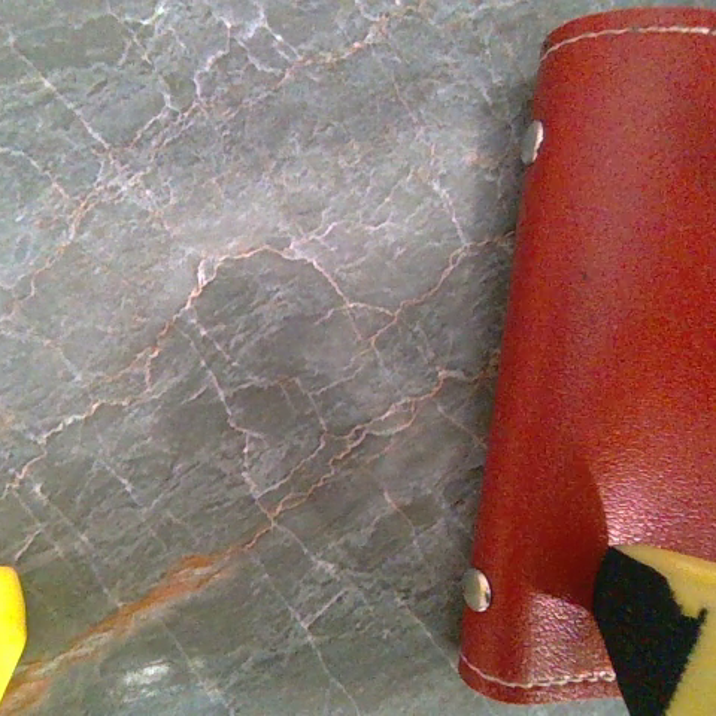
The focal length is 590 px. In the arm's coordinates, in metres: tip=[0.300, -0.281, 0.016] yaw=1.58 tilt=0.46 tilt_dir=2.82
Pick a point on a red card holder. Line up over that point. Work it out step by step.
Red card holder: pixel (640, 410)
Going straight down, the gripper lands at: (302, 562)
Error right in the picture ≈ 0.051 m
Error up in the picture ≈ 0.027 m
Picture right, in the arm's axes = (cos(yaw), sin(yaw)) = (cos(1.58), sin(1.58)) = (-0.009, 1.000)
Picture up, in the arm's axes = (-sin(yaw), cos(yaw)) = (-1.000, -0.009)
Move = error right × picture right + error up × picture up = 0.051 × (-0.009, 1.000) + 0.027 × (-1.000, -0.009) = (-0.027, 0.051) m
New position = tip + move = (0.300, -0.281) + (-0.027, 0.051) = (0.273, -0.230) m
Length of the move = √((-0.027)² + 0.051²) = 0.058 m
Lined up to begin with (within 0.02 m)? 0.058 ≥ 0.02, so no
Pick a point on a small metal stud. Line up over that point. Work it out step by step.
Small metal stud: pixel (478, 592)
Going straight down, the gripper lands at: (302, 562)
Error right in the picture ≈ 0.028 m
Error up in the picture ≈ -0.003 m
Picture right, in the arm's axes = (cos(yaw), sin(yaw)) = (cos(1.58), sin(1.58)) = (-0.009, 1.000)
Picture up, in the arm's axes = (-sin(yaw), cos(yaw)) = (-1.000, -0.009)
Move = error right × picture right + error up × picture up = 0.028 × (-0.009, 1.000) + (-0.003) × (-1.000, -0.009) = (0.003, 0.028) m
New position = tip + move = (0.300, -0.281) + (0.003, 0.028) = (0.303, -0.253) m
Length of the move = √(0.003² + 0.028²) = 0.028 m
Lined up to begin with (within 0.02 m)? 0.028 ≥ 0.02, so no
